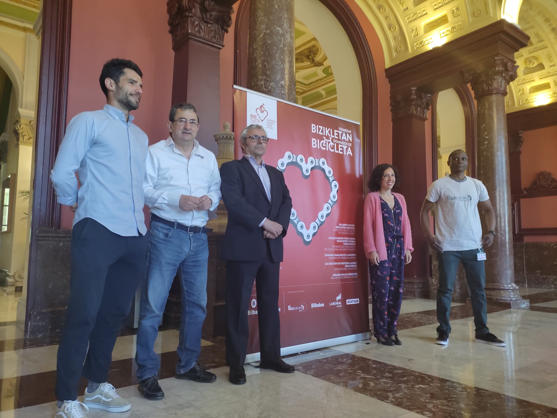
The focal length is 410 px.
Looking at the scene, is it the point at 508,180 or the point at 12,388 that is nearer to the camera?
the point at 12,388

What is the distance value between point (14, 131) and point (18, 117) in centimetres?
44

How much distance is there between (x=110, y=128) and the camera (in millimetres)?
1890

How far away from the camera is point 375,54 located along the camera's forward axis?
7.70 metres

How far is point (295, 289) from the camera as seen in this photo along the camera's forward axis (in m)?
2.98

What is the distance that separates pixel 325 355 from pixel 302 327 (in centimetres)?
25

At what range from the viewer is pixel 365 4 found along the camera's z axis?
7574 millimetres

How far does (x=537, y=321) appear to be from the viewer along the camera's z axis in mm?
4523

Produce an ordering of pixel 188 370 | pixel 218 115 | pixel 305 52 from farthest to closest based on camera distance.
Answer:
1. pixel 305 52
2. pixel 218 115
3. pixel 188 370

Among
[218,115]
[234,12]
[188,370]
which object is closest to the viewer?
[188,370]

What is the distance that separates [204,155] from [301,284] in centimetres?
122

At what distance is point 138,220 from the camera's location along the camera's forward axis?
1.94 meters

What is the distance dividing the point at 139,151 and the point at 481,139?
5821mm

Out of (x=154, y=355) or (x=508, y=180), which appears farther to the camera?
(x=508, y=180)

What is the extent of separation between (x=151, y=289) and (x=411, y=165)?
6.03 meters

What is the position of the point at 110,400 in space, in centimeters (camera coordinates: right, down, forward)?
(-78, 89, 190)

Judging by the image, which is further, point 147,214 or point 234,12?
point 234,12

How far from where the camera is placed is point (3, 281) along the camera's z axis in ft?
28.0

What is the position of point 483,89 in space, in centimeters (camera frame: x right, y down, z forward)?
(318, -186, 637)

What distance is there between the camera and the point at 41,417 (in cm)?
180

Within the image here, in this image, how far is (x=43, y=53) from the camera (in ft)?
12.7

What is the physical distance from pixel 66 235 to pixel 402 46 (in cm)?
652

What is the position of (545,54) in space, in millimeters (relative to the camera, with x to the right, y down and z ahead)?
(6015, -3490, 9234)
